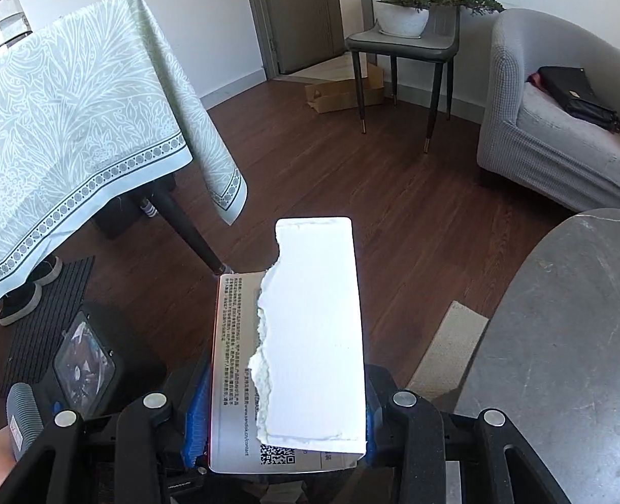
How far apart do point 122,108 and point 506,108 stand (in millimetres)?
926

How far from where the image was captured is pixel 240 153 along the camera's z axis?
1.304 m

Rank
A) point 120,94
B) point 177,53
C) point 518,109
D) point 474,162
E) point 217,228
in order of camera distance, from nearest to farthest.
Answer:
point 120,94 → point 518,109 → point 217,228 → point 474,162 → point 177,53

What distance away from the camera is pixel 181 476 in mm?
156

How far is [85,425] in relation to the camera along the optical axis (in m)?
0.060

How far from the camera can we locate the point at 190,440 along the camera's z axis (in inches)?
2.65

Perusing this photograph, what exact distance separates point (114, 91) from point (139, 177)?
5.36 inches

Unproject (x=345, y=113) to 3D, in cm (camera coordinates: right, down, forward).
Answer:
(18.9, -70.0, 147.2)

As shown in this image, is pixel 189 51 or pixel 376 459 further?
pixel 189 51

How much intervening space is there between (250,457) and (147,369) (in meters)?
0.089

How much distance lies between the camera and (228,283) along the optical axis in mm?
115

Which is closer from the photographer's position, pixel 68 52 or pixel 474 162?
pixel 68 52

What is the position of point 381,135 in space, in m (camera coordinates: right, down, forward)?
(0.323, -0.511, 1.287)

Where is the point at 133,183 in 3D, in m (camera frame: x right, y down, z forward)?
(-0.257, -0.103, 0.399)

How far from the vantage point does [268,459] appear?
0.076 metres

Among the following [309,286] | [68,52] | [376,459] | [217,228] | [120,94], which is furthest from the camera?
[217,228]

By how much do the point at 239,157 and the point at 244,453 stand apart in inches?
51.91

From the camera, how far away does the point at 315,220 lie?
10.5 cm

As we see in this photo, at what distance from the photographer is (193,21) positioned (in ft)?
4.515

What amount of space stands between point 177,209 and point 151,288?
1.248 feet

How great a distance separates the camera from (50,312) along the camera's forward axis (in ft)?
2.634

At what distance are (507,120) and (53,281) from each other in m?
1.664

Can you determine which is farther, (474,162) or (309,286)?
(474,162)
